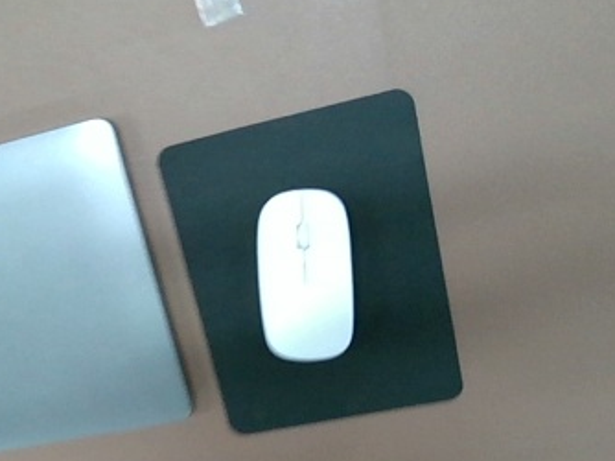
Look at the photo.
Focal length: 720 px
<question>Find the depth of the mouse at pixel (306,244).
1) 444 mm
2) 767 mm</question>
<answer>1) 444 mm</answer>
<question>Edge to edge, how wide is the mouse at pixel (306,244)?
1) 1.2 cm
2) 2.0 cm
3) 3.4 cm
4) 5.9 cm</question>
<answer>4) 5.9 cm</answer>
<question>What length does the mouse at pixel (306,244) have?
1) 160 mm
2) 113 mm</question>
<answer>2) 113 mm</answer>
